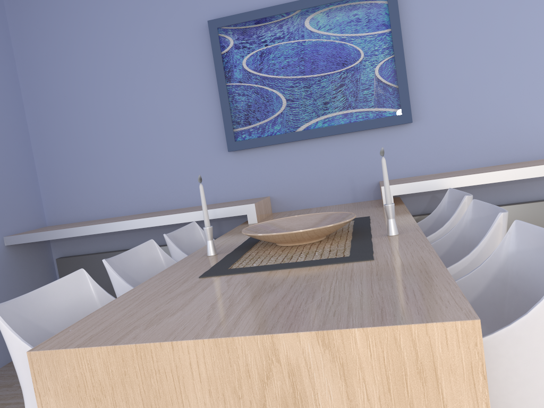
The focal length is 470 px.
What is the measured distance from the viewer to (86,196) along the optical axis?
3.64m

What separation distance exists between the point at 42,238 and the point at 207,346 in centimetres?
264

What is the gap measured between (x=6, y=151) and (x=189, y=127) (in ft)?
4.40

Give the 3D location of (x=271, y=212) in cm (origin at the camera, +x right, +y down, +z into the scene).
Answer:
(-1, 6, 332)

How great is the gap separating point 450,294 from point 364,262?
436mm

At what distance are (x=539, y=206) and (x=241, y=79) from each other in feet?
6.84

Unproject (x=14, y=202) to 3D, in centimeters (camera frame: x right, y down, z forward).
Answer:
(-188, -1, 343)

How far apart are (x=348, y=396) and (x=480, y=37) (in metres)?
2.72

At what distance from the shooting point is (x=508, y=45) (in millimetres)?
2935

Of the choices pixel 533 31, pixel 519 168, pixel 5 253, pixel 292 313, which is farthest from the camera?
pixel 5 253

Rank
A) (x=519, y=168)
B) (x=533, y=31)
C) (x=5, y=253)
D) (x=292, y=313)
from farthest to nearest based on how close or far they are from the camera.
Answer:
(x=5, y=253) → (x=533, y=31) → (x=519, y=168) → (x=292, y=313)

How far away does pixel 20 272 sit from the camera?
3.40 metres

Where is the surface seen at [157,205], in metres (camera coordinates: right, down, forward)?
(-0.86, 0.01, 3.53)

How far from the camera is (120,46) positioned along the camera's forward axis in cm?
344

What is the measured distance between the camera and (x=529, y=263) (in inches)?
53.4

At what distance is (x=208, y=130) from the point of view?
11.1ft

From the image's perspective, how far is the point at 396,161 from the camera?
124 inches

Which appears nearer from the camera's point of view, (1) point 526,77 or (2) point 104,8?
(1) point 526,77

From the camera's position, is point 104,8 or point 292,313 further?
point 104,8

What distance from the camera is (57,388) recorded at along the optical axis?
1.10 meters

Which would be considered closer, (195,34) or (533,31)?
(533,31)

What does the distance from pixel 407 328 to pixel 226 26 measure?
2763 mm

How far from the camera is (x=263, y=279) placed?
1.46m
